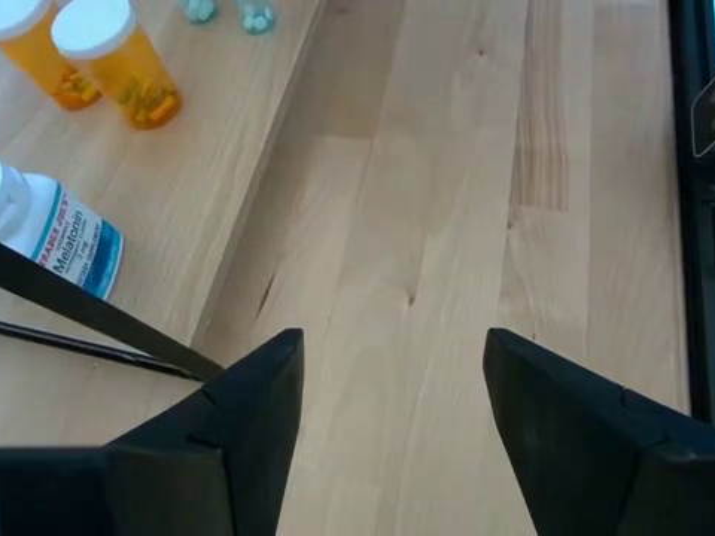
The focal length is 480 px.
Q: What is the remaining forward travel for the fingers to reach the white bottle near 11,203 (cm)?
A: ~9.9 cm
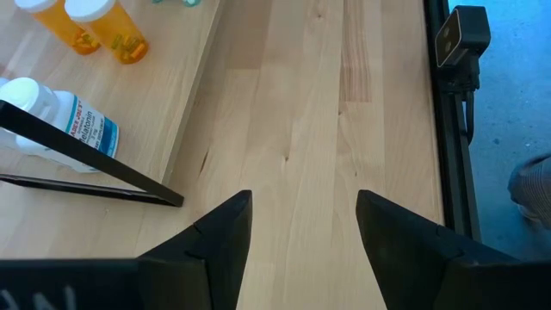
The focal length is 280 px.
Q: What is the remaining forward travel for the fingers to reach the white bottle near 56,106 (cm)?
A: ~10.7 cm
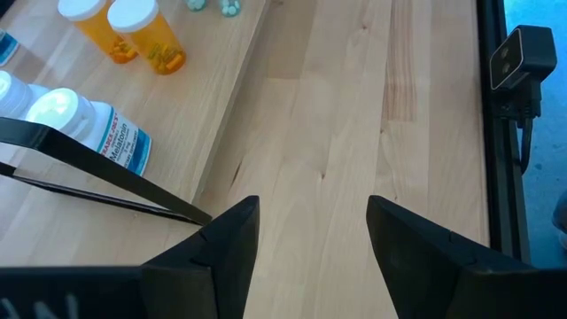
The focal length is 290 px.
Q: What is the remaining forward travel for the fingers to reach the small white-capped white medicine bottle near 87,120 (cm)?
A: ~10.0 cm
